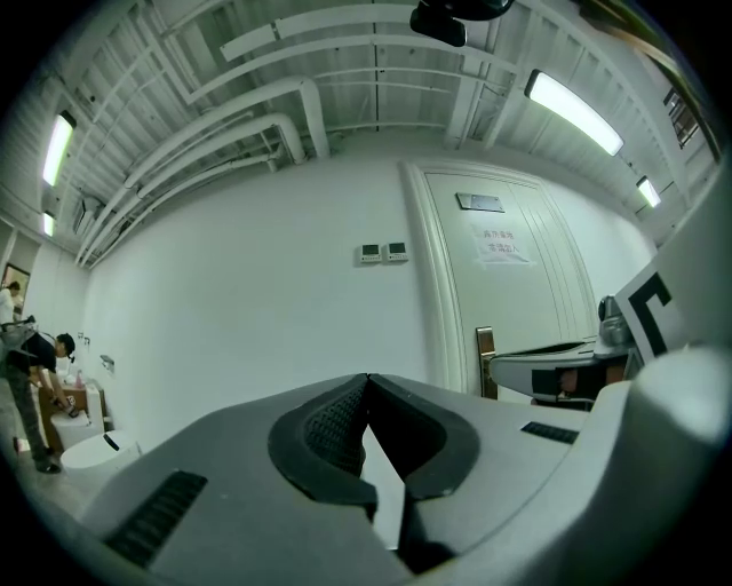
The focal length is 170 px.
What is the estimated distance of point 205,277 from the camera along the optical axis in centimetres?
78.0

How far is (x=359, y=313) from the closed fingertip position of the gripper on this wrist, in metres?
0.575

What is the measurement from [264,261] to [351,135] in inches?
46.96

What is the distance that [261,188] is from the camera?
95.6 cm

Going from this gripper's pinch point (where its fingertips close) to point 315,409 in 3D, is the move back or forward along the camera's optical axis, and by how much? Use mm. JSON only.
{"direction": "back", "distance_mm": 50}

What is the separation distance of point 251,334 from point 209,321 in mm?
293

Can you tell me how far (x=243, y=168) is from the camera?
106.5 cm

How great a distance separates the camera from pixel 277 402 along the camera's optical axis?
6.3 cm

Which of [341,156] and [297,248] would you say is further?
[341,156]

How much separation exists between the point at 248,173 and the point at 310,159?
0.520 meters

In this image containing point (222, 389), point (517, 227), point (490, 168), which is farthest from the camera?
point (490, 168)

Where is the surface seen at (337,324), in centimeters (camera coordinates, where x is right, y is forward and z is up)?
(-11.2, 67.3, -13.4)

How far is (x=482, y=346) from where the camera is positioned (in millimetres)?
623

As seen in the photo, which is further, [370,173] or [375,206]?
[370,173]

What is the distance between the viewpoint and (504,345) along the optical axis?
62.0 cm

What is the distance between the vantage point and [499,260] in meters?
0.732

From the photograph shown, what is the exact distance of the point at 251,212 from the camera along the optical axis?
89.1cm

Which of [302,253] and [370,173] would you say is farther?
[370,173]

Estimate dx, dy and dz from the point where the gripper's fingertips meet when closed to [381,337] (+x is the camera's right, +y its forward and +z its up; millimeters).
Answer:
(51, 542, -125)

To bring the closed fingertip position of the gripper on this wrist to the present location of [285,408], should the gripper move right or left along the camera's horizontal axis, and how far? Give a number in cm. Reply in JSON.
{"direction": "left", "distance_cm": 4.1}

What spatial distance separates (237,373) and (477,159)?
1978 millimetres

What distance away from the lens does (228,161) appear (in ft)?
3.089

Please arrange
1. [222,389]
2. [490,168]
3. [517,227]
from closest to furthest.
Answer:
[222,389], [517,227], [490,168]

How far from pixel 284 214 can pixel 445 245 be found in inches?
33.90

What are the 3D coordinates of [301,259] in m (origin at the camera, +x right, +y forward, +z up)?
(-0.301, 0.769, 0.147)

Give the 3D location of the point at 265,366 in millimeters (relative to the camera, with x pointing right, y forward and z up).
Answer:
(-423, 636, -321)

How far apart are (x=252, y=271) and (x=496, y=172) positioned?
1.686 meters
